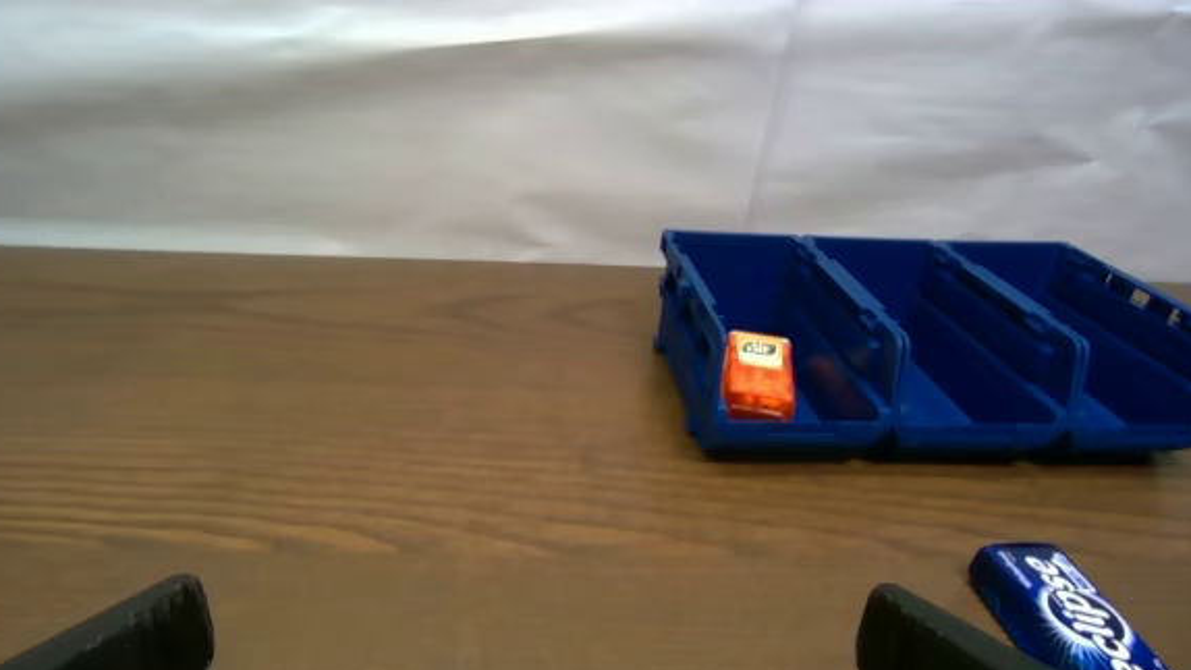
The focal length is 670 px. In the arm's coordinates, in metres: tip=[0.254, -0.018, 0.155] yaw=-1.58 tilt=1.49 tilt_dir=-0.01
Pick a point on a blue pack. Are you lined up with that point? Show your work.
Blue pack: at (1067, 629)
Spot straight below the gripper: below the image
Gap right in the image: about 0.219 m
Gap up in the image: about 0.125 m
Image right, in the arm's axes = (cos(yaw), sin(yaw)) = (cos(-1.58), sin(-1.58)) = (-0.009, -1.000)
Image up, in the arm's axes = (-sin(yaw), cos(yaw)) = (1.000, -0.009)
Move = gap right * image right + gap up * image up = 0.219 * (-0.009, -1.000) + 0.125 * (1.000, -0.009) = (0.123, -0.220) m
Target = tip + move = (0.254, -0.018) + (0.123, -0.220) = (0.377, -0.238) m
Distance to move = sqrt(0.123^2 + (-0.220)^2) = 0.252 m
Lined up (within 0.02 m)? 0.252 >= 0.02, so no
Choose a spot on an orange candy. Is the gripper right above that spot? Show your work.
Orange candy: at (758, 355)
Spot straight below the gripper: below the image
Gap right in the image: about 0.127 m
Gap up in the image: about 0.289 m
Image right, in the arm's axes = (cos(yaw), sin(yaw)) = (cos(-1.58), sin(-1.58)) = (-0.009, -1.000)
Image up, in the arm's axes = (-sin(yaw), cos(yaw)) = (1.000, -0.009)
Move = gap right * image right + gap up * image up = 0.127 * (-0.009, -1.000) + 0.289 * (1.000, -0.009) = (0.288, -0.130) m
Target = tip + move = (0.254, -0.018) + (0.288, -0.130) = (0.542, -0.148) m
Distance to move = sqrt(0.288^2 + (-0.130)^2) = 0.316 m
Lined up (within 0.02 m)? 0.316 >= 0.02, so no
